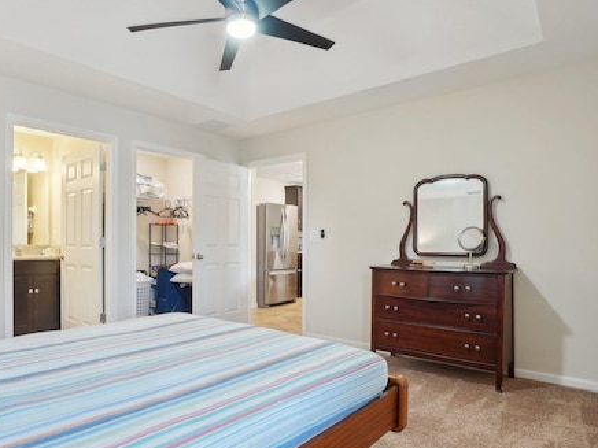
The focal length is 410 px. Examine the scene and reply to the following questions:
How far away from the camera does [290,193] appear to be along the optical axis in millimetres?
8660

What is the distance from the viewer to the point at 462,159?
3888 mm

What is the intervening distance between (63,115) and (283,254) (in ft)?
14.9

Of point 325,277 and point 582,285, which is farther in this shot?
point 325,277

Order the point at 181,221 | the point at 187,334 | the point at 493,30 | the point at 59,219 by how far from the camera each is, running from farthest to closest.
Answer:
1. the point at 181,221
2. the point at 59,219
3. the point at 493,30
4. the point at 187,334

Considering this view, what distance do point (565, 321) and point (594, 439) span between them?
1113mm

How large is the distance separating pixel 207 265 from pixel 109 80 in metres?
2.25

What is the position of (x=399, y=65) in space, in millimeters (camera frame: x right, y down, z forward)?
(798, -1293, 3602)

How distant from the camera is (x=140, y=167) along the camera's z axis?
624 centimetres

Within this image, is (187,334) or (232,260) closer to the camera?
(187,334)

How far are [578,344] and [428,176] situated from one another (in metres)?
1.76

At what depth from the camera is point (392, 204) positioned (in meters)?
4.22

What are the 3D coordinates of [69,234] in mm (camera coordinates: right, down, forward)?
(-2583, 122, 4354)

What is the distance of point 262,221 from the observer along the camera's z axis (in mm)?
7226

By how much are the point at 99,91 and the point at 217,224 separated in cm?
197

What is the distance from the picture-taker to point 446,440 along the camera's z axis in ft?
7.63

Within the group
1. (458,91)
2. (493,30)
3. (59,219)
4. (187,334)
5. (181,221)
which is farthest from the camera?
(181,221)

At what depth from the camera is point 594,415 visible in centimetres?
278

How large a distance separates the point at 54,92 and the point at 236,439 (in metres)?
3.55

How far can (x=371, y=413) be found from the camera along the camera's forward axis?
166cm

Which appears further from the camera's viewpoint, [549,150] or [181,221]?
[181,221]

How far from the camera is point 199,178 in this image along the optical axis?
15.5ft

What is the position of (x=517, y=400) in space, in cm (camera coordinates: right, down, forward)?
(148, 122, 300)
